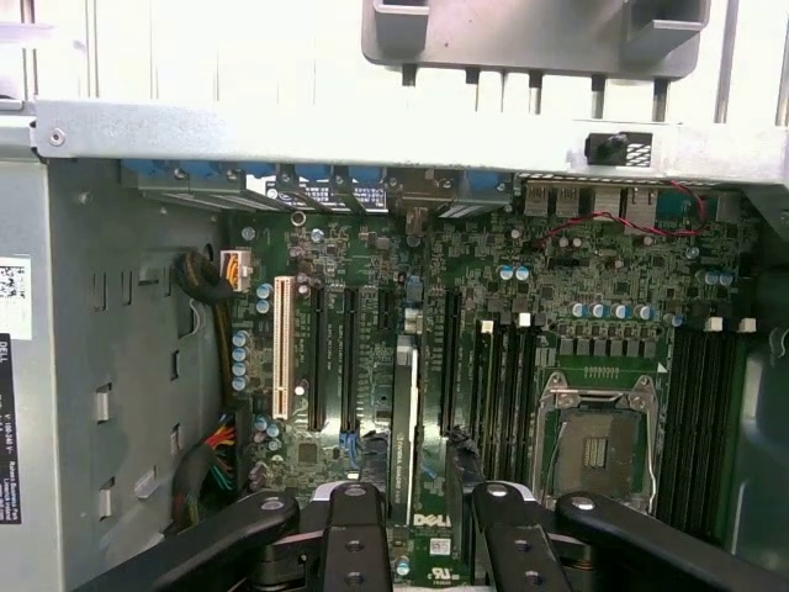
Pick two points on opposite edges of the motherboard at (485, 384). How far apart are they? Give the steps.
True span ≈ 30.5 cm
Endpoints: (251, 407), (739, 360)
Apparent span = √((739 - 251)² + (407 - 360)²) = 490 px
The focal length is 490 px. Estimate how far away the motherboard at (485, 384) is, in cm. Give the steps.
Depth = focal length · true span / apparent span = 490 · 30.5 / 490 = 30.5 cm
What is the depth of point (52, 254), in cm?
15.3
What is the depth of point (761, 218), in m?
0.29
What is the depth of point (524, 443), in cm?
30.5
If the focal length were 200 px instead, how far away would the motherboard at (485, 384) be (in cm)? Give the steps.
Depth = focal length · true span / apparent span = 200 · 30.5 / 490 = 12.4 cm
